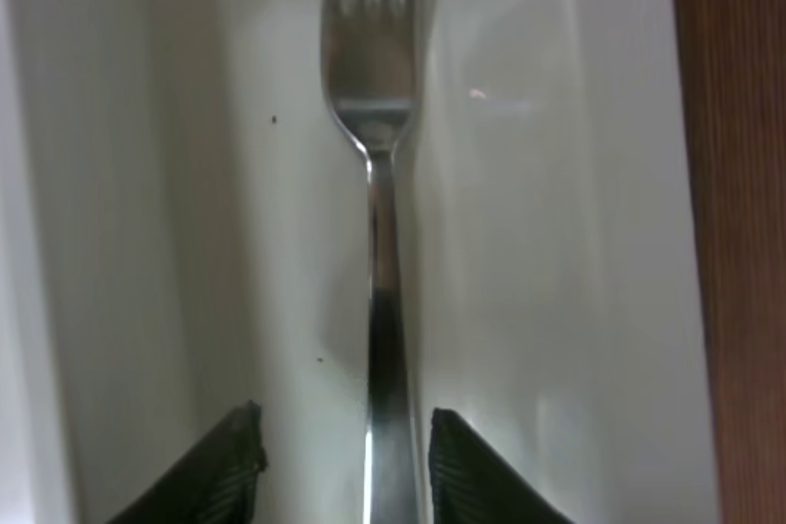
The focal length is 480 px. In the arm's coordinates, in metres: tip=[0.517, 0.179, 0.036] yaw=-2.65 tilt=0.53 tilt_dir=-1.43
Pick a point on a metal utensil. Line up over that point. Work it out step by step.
Metal utensil: at (370, 37)
Going straight down, the gripper lands at: (312, 392)
Gap right in the picture ≈ 0.015 m
Gap up in the picture ≈ 0.098 m
Picture right, in the arm's axes = (cos(yaw), sin(yaw)) = (cos(-2.65), sin(-2.65)) = (-0.882, -0.472)
Picture up, in the arm's axes = (-sin(yaw), cos(yaw)) = (0.472, -0.882)
Move = gap right × picture right + gap up × picture up = 0.015 × (-0.882, -0.472) + 0.098 × (0.472, -0.882) = (0.033, -0.094) m
New position = tip + move = (0.517, 0.179) + (0.033, -0.094) = (0.550, 0.085) m
Distance to move = √(0.033² + (-0.094)²) = 0.100 m
Lined up to begin with (within 0.02 m)? 0.100 ≥ 0.02, so no
